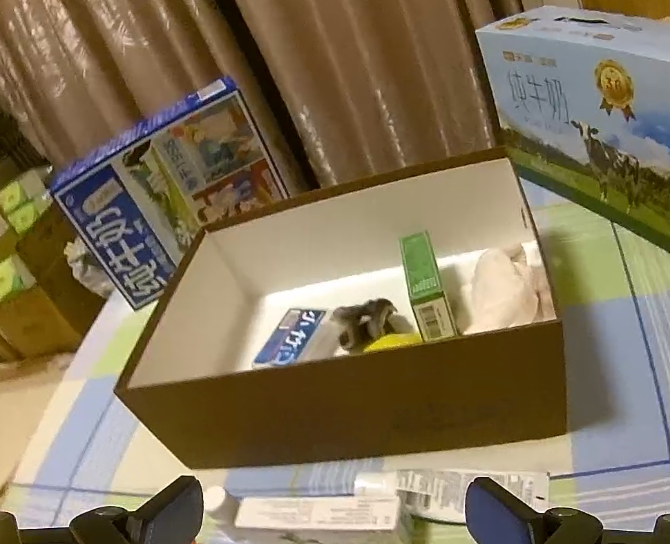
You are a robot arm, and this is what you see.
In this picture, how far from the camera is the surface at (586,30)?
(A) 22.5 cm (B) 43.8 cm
B
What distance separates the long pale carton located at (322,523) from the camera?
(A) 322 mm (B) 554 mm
A
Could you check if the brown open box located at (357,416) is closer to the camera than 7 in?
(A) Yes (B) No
B
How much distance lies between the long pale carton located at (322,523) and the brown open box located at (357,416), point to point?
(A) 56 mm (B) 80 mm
B
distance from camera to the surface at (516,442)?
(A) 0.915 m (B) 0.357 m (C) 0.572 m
B
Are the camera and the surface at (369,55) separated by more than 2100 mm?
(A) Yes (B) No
B
